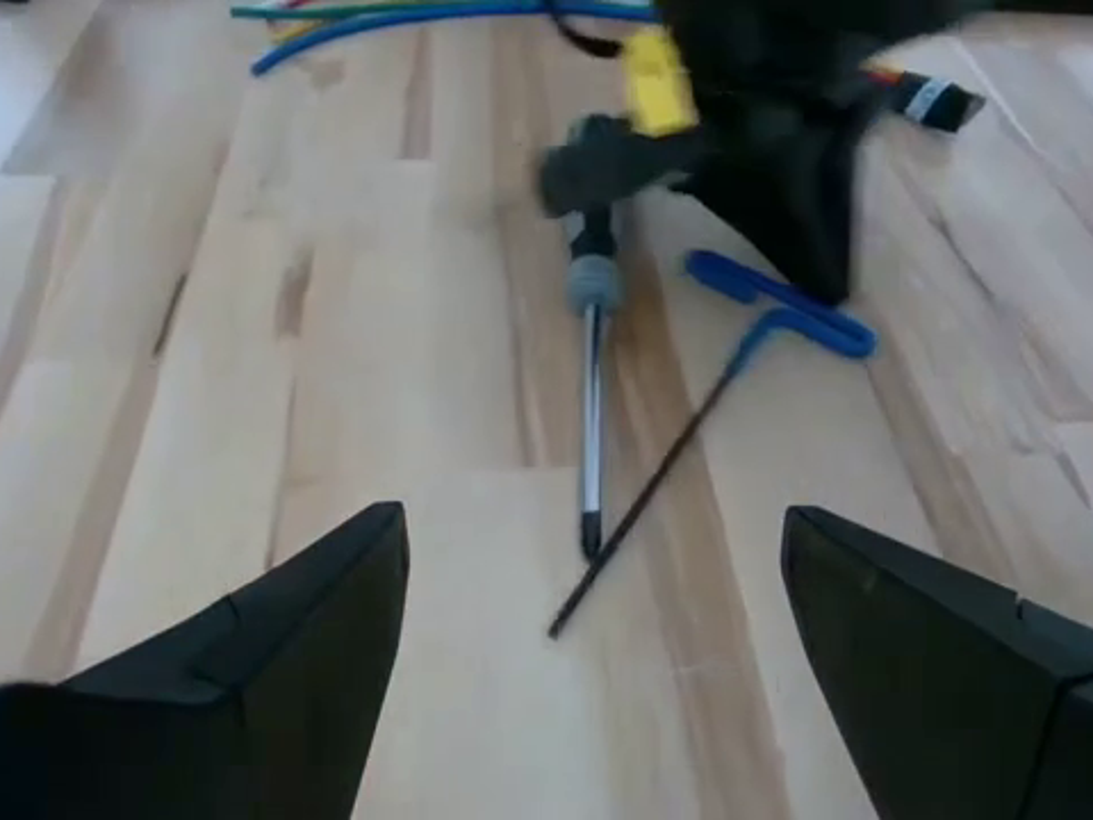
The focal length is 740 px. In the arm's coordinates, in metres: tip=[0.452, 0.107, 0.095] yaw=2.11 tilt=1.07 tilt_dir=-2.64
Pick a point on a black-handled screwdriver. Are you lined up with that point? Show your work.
Black-handled screwdriver: at (588, 342)
Going straight down, the gripper lands at: (549, 744)
Offset right in the picture ≈ 0.015 m
Offset up in the picture ≈ 0.134 m
Picture right, in the arm's axes = (cos(yaw), sin(yaw)) = (cos(2.11), sin(2.11)) = (-0.513, 0.858)
Picture up, in the arm's axes = (-sin(yaw), cos(yaw)) = (-0.858, -0.513)
Move = offset right · picture right + offset up · picture up = 0.015 · (-0.513, 0.858) + 0.134 · (-0.858, -0.513) = (-0.123, -0.056) m
Goal = tip + move = (0.452, 0.107) + (-0.123, -0.056) = (0.329, 0.051) m
Distance to move = √((-0.123)² + (-0.056)²) = 0.135 m
Lined up (within 0.02 m)? 0.135 ≥ 0.02, so no
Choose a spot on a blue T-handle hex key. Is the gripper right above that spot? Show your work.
Blue T-handle hex key: at (773, 308)
Going straight down, the gripper lands at: (549, 744)
Offset right in the picture ≈ 0.089 m
Offset up in the picture ≈ 0.161 m
Picture right, in the arm's axes = (cos(yaw), sin(yaw)) = (cos(2.11), sin(2.11)) = (-0.513, 0.858)
Picture up, in the arm's axes = (-sin(yaw), cos(yaw)) = (-0.858, -0.513)
Move = offset right · picture right + offset up · picture up = 0.089 · (-0.513, 0.858) + 0.161 · (-0.858, -0.513) = (-0.184, -0.006) m
Goal = tip + move = (0.452, 0.107) + (-0.184, -0.006) = (0.268, 0.101) m
Distance to move = √((-0.184)² + (-0.006)²) = 0.184 m
Lined up (within 0.02 m)? 0.184 ≥ 0.02, so no
